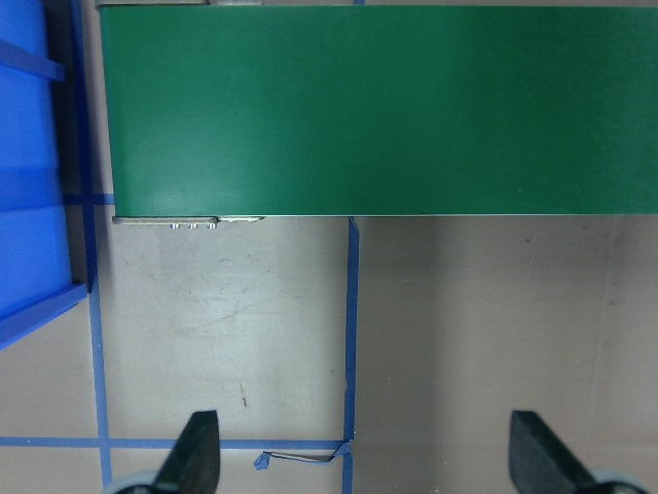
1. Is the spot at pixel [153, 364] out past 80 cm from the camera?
No
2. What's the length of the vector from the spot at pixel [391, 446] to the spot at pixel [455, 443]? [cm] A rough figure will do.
6 cm
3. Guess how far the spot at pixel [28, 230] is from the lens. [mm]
368 mm
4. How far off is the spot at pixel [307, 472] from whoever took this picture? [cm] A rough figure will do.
47 cm
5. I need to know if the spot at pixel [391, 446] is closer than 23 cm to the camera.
No
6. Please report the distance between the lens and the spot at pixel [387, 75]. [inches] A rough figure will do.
14 in
